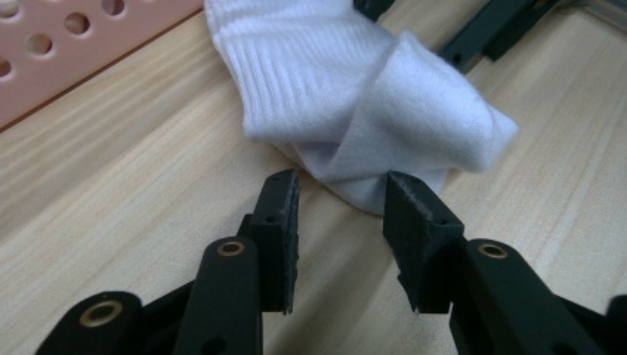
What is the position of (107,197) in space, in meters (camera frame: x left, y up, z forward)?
(0.075, -0.007, 0.116)

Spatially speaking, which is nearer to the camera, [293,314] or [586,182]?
[293,314]

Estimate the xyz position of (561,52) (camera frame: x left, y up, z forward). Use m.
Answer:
(-0.118, 0.060, 0.152)

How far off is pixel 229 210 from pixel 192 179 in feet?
0.06

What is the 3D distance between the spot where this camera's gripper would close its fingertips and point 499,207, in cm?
5.9

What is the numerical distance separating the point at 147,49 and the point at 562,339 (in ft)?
0.56

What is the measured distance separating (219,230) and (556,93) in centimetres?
15.4

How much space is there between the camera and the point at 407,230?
78mm

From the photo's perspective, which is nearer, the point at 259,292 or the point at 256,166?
the point at 259,292

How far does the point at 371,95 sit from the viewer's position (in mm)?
75

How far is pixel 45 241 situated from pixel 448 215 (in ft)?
0.42

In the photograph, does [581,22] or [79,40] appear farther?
[581,22]

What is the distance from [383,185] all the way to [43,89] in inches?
5.32

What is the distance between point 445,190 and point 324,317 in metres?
0.06

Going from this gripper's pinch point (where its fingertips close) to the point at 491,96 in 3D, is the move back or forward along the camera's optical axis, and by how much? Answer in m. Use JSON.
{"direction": "forward", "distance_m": 0.026}

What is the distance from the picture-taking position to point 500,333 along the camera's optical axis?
4.9cm

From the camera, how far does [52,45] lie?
117 millimetres

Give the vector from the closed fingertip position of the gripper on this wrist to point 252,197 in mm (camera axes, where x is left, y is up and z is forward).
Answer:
(32, 0, 4)

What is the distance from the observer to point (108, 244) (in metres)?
0.11

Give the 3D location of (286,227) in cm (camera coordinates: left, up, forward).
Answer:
(0.6, -1.1, 7.4)

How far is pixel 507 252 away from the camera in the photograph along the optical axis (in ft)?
0.21

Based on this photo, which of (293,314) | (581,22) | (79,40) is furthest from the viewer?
(581,22)

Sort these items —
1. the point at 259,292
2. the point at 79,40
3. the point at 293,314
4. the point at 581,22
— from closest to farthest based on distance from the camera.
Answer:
the point at 259,292 → the point at 293,314 → the point at 79,40 → the point at 581,22

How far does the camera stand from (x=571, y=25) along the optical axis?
159 millimetres

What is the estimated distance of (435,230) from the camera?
67mm

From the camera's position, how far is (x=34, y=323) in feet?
0.32

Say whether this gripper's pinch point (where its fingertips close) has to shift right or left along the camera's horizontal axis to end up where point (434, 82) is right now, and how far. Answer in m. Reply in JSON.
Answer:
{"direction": "right", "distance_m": 0.019}
